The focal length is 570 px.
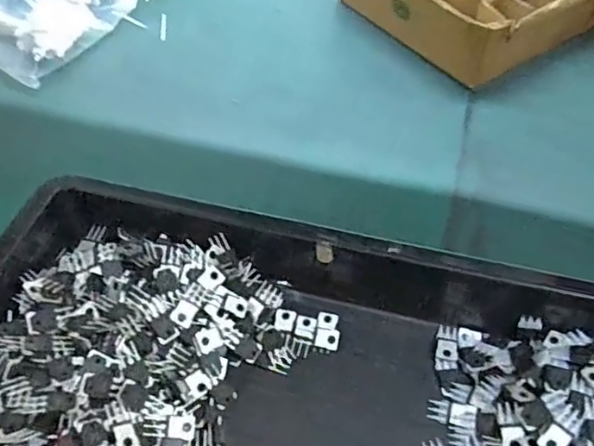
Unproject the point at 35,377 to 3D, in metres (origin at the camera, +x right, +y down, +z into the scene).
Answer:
(-0.175, 0.104, 0.372)

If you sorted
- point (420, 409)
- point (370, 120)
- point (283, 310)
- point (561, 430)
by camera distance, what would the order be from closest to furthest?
point (561, 430)
point (420, 409)
point (283, 310)
point (370, 120)

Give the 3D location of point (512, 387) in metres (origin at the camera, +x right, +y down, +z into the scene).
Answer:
(0.149, 0.115, 0.386)

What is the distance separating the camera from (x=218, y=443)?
1.256ft

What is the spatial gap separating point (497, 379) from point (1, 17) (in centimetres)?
68.3

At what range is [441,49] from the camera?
0.674 m

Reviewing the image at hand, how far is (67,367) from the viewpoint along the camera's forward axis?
38.0 centimetres

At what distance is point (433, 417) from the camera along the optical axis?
0.400 m

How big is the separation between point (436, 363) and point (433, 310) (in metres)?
0.047

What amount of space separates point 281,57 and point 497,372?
508 millimetres

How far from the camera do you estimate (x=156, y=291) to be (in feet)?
1.376

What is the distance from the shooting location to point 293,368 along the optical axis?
0.422 metres

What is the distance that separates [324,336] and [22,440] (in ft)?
0.713

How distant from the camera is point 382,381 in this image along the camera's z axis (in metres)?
0.418

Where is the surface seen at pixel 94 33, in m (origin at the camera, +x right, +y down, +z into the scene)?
(-0.250, -0.232, 0.713)

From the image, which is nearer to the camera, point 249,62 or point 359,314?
point 359,314

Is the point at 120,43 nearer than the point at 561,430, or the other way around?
the point at 561,430

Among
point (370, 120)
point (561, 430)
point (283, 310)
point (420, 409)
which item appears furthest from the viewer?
point (370, 120)

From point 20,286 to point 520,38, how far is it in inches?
21.90

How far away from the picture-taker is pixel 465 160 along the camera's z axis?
22.72 inches

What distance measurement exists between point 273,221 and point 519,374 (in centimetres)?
22.5

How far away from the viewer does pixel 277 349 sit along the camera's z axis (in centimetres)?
42.8
